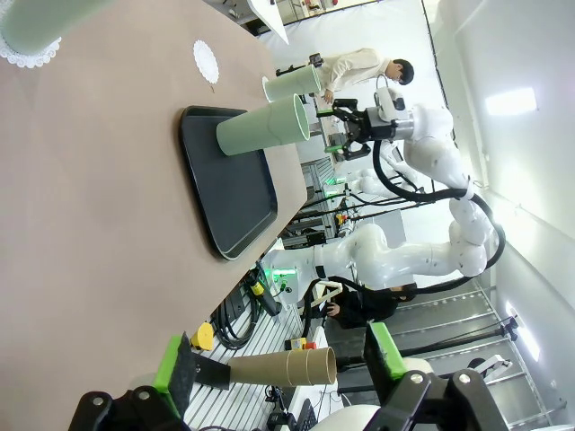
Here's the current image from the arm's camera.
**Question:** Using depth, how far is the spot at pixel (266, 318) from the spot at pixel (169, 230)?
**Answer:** 25 in

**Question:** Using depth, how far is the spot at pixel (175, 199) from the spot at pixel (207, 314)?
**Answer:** 7 in

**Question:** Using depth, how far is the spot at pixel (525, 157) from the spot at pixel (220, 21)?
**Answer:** 126 in

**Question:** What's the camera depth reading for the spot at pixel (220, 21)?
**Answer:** 28 in

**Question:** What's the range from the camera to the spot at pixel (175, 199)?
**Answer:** 17 in

